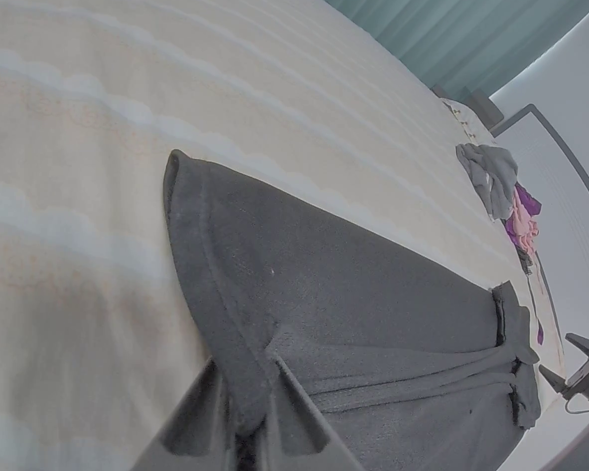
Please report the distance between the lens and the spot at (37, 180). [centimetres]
About 7.1 centimeters.

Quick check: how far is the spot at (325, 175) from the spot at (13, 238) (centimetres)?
About 18.6 centimeters.

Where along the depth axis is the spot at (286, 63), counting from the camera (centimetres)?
About 24.7 centimeters.

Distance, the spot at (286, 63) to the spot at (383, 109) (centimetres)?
About 19.4 centimeters.

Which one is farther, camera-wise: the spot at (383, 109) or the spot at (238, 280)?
The spot at (383, 109).

